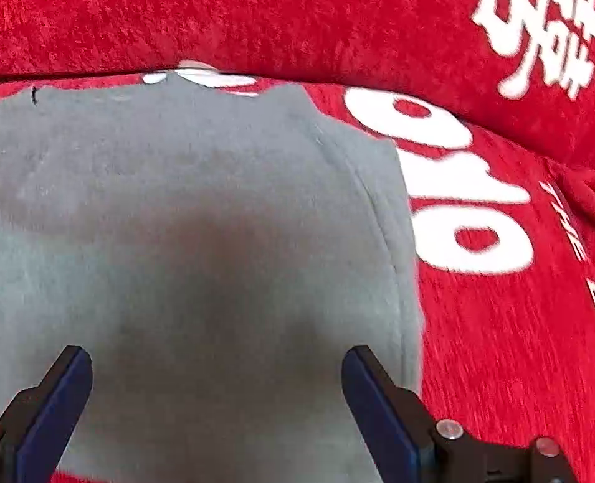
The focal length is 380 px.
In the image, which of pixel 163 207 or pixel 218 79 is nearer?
pixel 163 207

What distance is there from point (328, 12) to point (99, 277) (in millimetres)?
249

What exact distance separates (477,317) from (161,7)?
1.039 ft

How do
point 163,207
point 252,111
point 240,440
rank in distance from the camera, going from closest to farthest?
point 240,440 < point 163,207 < point 252,111

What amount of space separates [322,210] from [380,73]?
0.565 feet

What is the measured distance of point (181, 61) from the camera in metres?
0.306

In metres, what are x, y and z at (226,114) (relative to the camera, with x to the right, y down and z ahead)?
(-0.049, -0.093, 0.268)

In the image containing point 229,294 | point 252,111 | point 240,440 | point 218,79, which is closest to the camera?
point 240,440

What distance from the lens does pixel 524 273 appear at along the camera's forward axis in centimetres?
25.1

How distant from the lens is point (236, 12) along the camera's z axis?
26.0 centimetres

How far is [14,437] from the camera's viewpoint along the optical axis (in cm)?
5.7

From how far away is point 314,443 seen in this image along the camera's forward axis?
0.154 m

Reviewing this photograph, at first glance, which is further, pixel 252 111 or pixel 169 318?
pixel 252 111

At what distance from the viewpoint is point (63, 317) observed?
0.147 m

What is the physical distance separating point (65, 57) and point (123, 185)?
7.40 inches

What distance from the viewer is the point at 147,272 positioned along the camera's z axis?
170 mm

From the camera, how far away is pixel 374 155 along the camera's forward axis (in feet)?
0.856

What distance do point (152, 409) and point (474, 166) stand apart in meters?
0.312

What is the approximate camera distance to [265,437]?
15.2 centimetres

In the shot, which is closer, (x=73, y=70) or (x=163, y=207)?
(x=163, y=207)

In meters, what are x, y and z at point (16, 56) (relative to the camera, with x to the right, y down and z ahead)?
(-0.255, -0.183, 0.262)

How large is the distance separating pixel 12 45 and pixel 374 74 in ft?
1.094

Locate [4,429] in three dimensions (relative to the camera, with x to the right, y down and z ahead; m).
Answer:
(-0.062, 0.042, 0.058)
